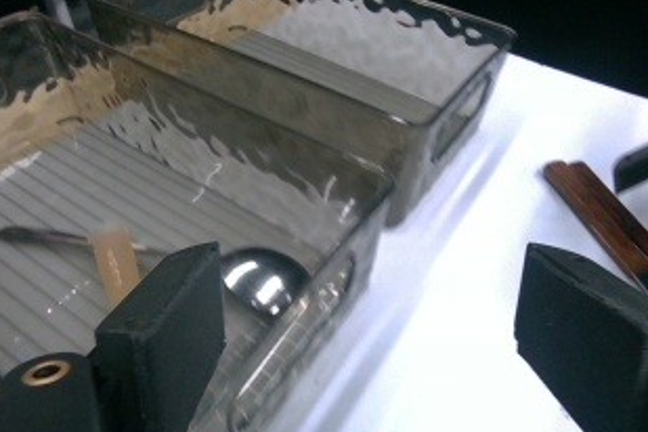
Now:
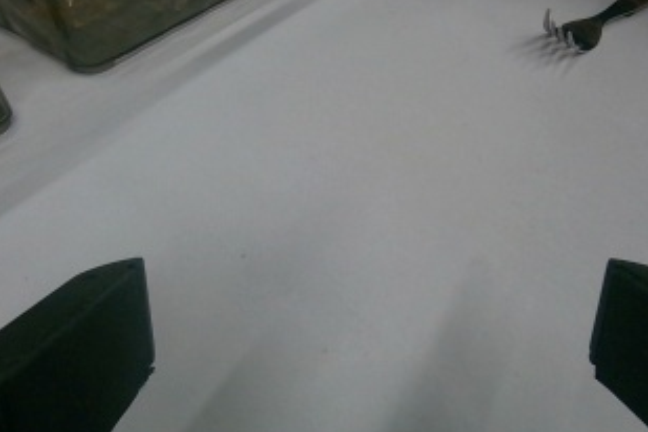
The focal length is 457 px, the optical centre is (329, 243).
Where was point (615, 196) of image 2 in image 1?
out of view
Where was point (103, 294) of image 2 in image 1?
on the gripper
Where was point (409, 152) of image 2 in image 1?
out of view
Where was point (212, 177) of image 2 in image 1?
out of view
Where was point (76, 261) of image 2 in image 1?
out of view
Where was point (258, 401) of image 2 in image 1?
out of view
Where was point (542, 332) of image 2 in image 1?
out of view
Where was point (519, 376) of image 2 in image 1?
out of view
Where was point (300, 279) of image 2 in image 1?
out of view
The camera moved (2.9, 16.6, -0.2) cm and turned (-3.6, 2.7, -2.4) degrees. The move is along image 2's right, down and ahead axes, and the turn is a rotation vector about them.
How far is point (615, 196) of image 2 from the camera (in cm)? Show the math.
In image 1: out of view, so can't triangulate
Estimated depth ≈ 18.8 cm
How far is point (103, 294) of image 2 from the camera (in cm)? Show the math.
In image 1: it moves with the camera, so can't triangulate
Estimated depth ≈ 7.3 cm
